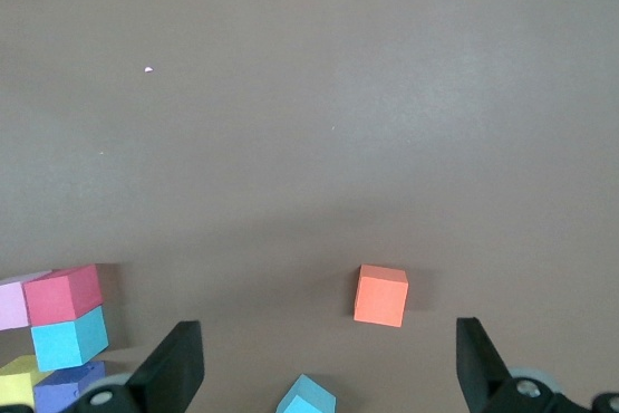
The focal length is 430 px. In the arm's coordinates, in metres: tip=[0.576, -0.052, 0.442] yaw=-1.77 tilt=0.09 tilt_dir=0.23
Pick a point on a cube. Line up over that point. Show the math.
Cube: pixel (380, 301)
Spot straight below the gripper: (361, 199)
Offset right in the image ≈ 0.025 m
Offset up in the image ≈ -0.127 m
Image right, in the arm's axes = (cos(yaw), sin(yaw)) = (cos(-1.77), sin(-1.77)) = (-0.198, -0.980)
Image up, in the arm's axes = (-sin(yaw), cos(yaw)) = (0.980, -0.198)
Move = offset right * image right + offset up * image up = 0.025 * (-0.198, -0.980) + (-0.127) * (0.980, -0.198) = (-0.129, 0.001) m
Target = tip + move = (0.576, -0.052) + (-0.129, 0.001) = (0.447, -0.051) m
Length of the move = sqrt((-0.129)^2 + 0.001^2) = 0.129 m
Lined up to begin with (within 0.02 m)? 0.129 >= 0.02, so no
